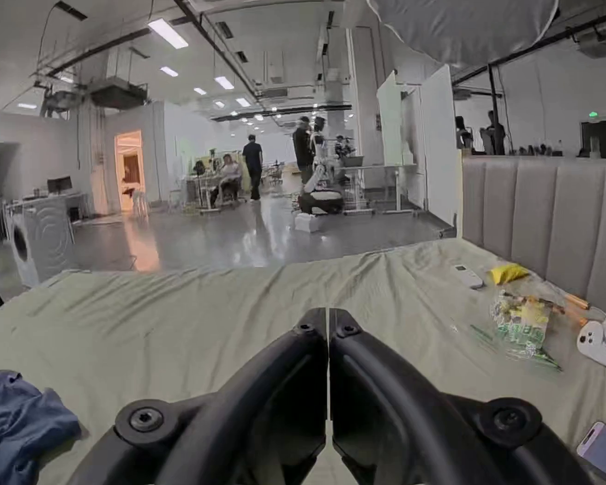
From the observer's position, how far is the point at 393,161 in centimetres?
378.8

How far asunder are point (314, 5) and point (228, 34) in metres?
2.554

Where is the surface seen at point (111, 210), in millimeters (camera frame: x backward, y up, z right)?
(-6309, 667, -5562)

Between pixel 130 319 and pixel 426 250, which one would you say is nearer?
pixel 130 319

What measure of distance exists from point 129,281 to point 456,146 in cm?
276.6

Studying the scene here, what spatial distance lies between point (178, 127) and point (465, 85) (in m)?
9.751

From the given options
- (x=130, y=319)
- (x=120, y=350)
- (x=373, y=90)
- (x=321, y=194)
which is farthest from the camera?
(x=373, y=90)

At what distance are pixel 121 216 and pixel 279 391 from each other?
7.309m

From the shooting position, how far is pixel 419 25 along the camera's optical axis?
77.1 centimetres

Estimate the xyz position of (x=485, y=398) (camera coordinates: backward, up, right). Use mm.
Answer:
(-312, -269, 280)

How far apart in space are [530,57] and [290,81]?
7.189 meters

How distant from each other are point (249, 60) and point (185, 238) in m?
6.008

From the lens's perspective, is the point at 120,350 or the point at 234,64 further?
the point at 234,64

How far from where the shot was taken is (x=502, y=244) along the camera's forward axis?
2.360ft

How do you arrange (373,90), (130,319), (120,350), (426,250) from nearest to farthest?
(120,350) < (130,319) < (426,250) < (373,90)

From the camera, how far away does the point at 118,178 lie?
20.264ft

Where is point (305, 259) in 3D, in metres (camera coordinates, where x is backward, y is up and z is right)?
(-2.401, -0.159, 0.024)

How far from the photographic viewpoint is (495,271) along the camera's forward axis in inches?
24.67

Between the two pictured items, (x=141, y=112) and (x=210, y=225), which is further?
(x=141, y=112)

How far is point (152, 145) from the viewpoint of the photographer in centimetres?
617.8

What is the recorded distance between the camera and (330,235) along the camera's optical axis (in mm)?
3069

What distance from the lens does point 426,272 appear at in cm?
77.8

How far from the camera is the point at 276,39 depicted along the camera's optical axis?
573.0 cm
